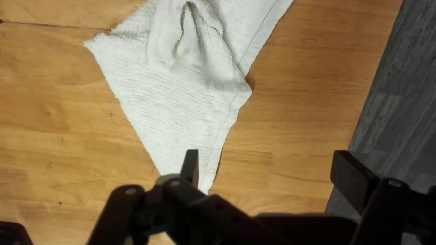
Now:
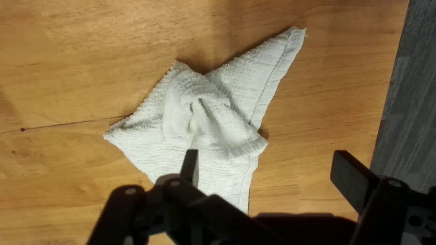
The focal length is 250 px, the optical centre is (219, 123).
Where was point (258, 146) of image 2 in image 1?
[241, 89]
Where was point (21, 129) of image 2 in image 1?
[0, 21]
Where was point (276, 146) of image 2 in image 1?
[259, 102]
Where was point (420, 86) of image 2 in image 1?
[406, 128]
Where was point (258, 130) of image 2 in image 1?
[244, 77]
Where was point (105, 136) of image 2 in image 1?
[85, 43]
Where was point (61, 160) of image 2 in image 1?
[33, 69]
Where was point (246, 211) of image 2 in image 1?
[214, 171]
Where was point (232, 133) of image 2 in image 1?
[217, 67]
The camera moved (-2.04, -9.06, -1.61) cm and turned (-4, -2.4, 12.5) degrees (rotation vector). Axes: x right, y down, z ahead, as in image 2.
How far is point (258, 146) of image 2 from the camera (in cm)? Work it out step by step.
Same point in image 1: (241, 89)
Lens distortion: small
With the camera's turn undone = (241, 89) rotated by (4, 2.4, -12.5) degrees = (242, 66)
Shift in y = 66 − 146 = -80 px
Pixels from centre = 66 − 123 = -57 px
Depth = (focal length × move down − pixels from centre × move ahead) ÷ shift = (250 × (-9.06) − (-57) × (-1.61)) ÷ (-80) = (-2265 − 91.77) ÷ (-80) = -2356.77 ÷ (-80) = 29.5 cm
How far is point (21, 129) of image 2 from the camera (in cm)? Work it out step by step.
Same point in image 1: (0, 21)
Lens distortion: small
With the camera's turn undone = (0, 21) rotated by (4, 2.4, -12.5) degrees = (-5, 53)
Shift in y = 53 − 129 = -76 px
Pixels from centre = 53 − 123 = -70 px
Depth = (focal length × move down − pixels from centre × move ahead) ÷ shift = (250 × (-9.06) − (-70) × (-1.61)) ÷ (-76) = (-2265 − 112.7) ÷ (-76) = -2377.7 ÷ (-76) = 31.3 cm
